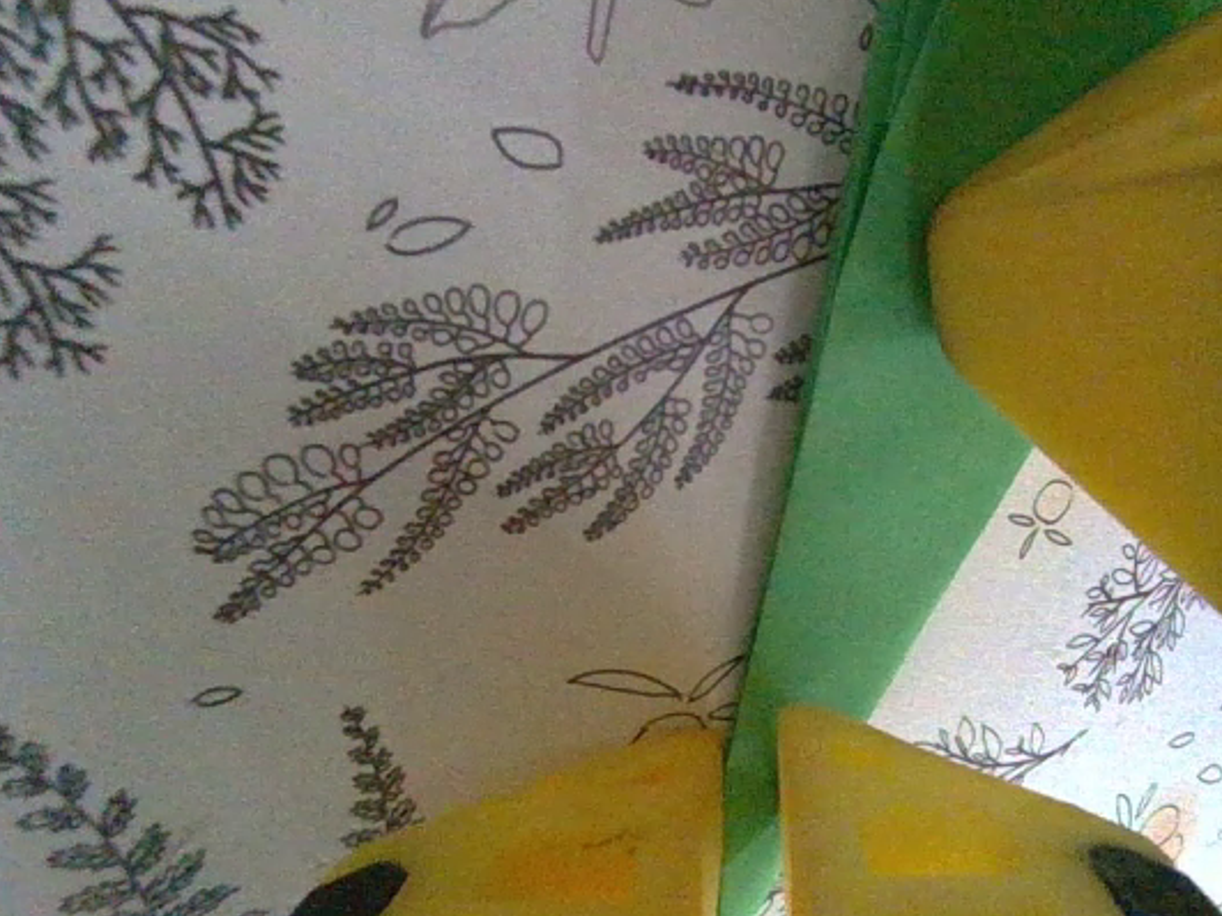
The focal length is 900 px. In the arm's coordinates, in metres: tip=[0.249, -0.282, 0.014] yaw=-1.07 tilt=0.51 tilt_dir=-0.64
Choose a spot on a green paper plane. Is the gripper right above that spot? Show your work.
Green paper plane: pixel (905, 449)
Where the gripper would land: (745, 755)
Gap right in the picture: about 0.017 m
Gap up in the picture: about 0.032 m
Picture right, in the arm's axes = (cos(yaw), sin(yaw)) = (cos(-1.07), sin(-1.07)) = (0.480, -0.877)
Picture up, in the arm's axes = (-sin(yaw), cos(yaw)) = (0.877, 0.480)
Move = gap right * picture right + gap up * picture up = 0.017 * (0.480, -0.877) + 0.032 * (0.877, 0.480) = (0.036, 0.000) m
Goal = tip + move = (0.249, -0.282) + (0.036, 0.000) = (0.285, -0.282) m
Length of the move = sqrt(0.036^2 + 0.000^2) = 0.036 m
Lined up (within 0.02 m)? 0.036 >= 0.02, so no
